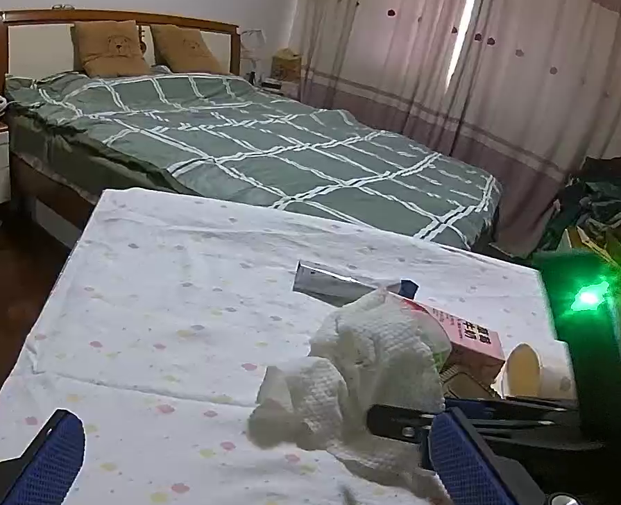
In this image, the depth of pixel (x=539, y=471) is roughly 5.4 in.
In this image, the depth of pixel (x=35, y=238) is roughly 63.5 in.
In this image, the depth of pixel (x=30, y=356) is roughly 10.1 in.
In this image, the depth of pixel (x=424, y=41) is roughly 115.3 in.
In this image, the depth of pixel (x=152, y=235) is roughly 17.0 in.
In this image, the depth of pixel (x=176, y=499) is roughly 7.9 in.
